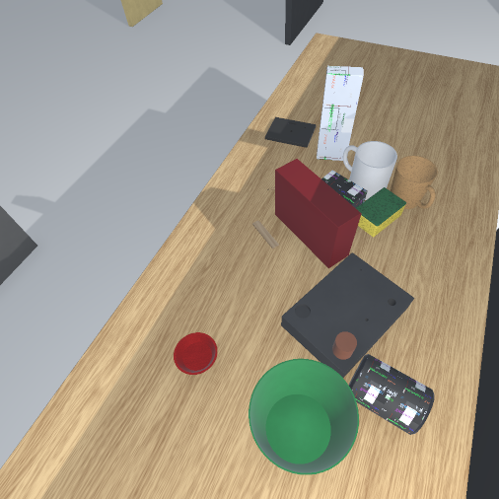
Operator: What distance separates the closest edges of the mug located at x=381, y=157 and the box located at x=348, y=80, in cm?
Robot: 3.3
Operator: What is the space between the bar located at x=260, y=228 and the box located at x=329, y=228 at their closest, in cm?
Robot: 4.0
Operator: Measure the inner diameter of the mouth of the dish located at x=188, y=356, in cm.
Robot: 6.7
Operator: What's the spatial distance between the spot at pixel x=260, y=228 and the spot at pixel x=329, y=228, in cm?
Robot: 18.6
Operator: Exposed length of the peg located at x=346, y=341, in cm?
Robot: 3.5
